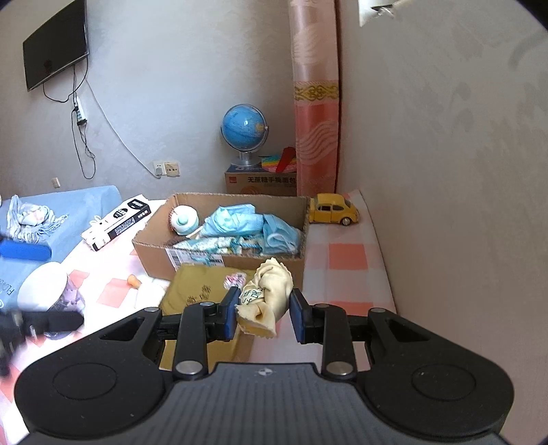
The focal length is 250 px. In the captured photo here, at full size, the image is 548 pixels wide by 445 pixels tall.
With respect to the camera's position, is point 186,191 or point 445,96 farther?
point 186,191

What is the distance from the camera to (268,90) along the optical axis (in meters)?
1.074

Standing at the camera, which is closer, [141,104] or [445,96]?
[445,96]

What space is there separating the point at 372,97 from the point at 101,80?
1.474 meters

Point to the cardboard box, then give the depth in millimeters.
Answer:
[219,259], 287 millimeters

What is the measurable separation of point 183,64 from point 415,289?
4.329 feet

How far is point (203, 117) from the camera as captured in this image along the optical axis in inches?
46.49

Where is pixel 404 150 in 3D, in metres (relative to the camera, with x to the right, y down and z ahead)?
(0.171, -0.105, 0.273)

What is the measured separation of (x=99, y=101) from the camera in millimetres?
1122

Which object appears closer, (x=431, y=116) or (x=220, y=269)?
(x=431, y=116)

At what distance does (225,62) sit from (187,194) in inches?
37.78

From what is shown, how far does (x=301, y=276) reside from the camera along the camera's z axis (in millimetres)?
283

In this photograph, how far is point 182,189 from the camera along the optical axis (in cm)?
145.3

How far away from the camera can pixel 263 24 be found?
86.6 cm

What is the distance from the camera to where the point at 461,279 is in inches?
6.06

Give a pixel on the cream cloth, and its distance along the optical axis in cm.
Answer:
(265,294), 13.1 cm

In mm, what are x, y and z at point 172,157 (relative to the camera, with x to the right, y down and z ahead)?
(-538, -437, 1331)

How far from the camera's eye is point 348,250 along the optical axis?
0.369 meters

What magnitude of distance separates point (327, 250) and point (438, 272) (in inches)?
7.63
